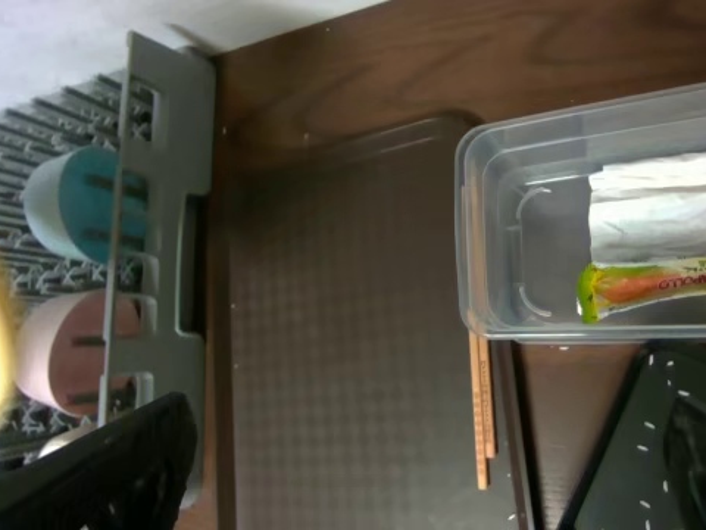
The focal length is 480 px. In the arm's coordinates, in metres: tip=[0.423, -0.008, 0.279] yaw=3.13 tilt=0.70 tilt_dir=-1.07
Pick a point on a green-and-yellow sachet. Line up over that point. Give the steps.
Green-and-yellow sachet: pixel (689, 278)
Where the gripper would land: (574, 370)
Error right in the image: about 0.077 m
Error up in the image: about 0.061 m
Image right, in the arm's axes = (cos(yaw), sin(yaw)) = (cos(3.13), sin(3.13)) = (-1.000, 0.012)
Image up, in the arm's axes = (-sin(yaw), cos(yaw)) = (-0.012, -1.000)
Move = error right * image right + error up * image up = 0.077 * (-1.000, 0.012) + 0.061 * (-0.012, -1.000) = (-0.078, -0.060) m
New position = tip + move = (0.423, -0.008) + (-0.078, -0.060) = (0.345, -0.068) m
Length of the move = sqrt((-0.078)^2 + (-0.060)^2) = 0.098 m
Lined up to begin with (within 0.02 m)? 0.098 >= 0.02, so no
